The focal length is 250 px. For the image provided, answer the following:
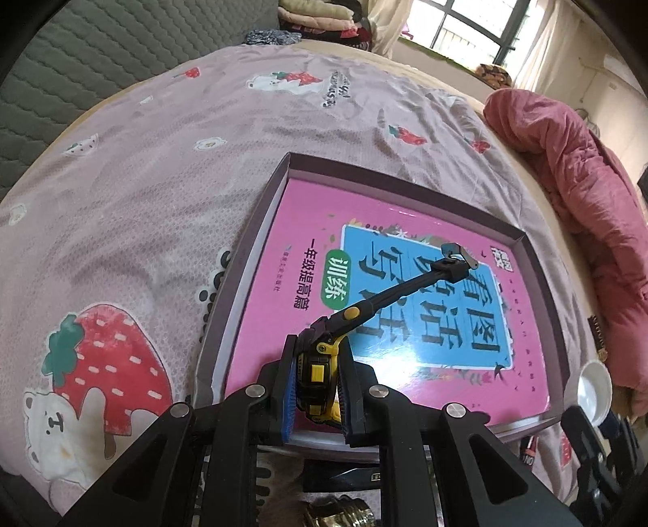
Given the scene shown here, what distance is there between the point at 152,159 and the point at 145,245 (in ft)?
0.413

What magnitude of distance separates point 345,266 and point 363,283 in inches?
0.73

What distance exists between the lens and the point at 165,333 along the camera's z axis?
135 mm

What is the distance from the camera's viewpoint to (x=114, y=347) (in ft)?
0.382

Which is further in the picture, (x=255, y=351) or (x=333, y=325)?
(x=255, y=351)

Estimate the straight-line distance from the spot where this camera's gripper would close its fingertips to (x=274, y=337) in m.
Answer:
0.032

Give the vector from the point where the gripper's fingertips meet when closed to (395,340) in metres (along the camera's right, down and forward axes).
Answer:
(0.051, 0.007, 0.031)

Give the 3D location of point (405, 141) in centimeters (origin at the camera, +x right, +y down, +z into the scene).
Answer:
(13.5, -21.7, 33.8)

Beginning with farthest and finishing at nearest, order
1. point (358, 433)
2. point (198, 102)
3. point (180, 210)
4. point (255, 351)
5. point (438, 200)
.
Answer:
1. point (198, 102)
2. point (438, 200)
3. point (180, 210)
4. point (255, 351)
5. point (358, 433)

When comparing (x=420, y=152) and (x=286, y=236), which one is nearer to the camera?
(x=286, y=236)

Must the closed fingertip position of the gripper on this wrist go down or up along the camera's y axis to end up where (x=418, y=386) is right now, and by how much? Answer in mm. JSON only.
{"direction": "down", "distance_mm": 37}

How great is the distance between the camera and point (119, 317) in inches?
5.04

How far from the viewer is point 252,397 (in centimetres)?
7.2

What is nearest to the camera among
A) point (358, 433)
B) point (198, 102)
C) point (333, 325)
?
point (358, 433)

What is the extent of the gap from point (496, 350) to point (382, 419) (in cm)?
17.1

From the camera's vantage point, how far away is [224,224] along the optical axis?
7.39 inches

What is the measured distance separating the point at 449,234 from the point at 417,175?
0.352ft

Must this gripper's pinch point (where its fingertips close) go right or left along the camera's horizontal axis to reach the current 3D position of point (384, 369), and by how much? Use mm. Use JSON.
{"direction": "right", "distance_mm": 41}

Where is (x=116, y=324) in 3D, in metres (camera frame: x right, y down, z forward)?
(-0.137, 0.031, 0.125)

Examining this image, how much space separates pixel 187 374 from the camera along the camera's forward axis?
0.126 meters

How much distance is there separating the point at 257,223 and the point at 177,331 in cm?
9.0

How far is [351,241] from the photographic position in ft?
0.665

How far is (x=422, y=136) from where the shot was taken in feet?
1.202

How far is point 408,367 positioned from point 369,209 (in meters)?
0.147

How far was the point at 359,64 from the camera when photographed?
1.860 ft

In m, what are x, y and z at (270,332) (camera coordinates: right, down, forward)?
(-0.030, 0.033, 0.148)
